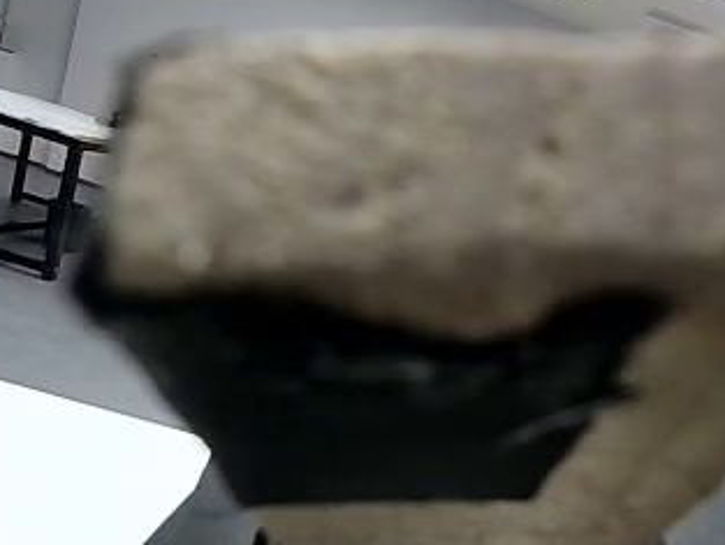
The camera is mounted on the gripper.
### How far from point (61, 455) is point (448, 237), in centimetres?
60.4

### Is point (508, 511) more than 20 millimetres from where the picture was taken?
Yes.

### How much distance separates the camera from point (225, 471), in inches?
1.8

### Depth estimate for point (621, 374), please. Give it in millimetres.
38

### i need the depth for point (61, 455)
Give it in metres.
0.570

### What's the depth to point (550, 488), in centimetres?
4.8

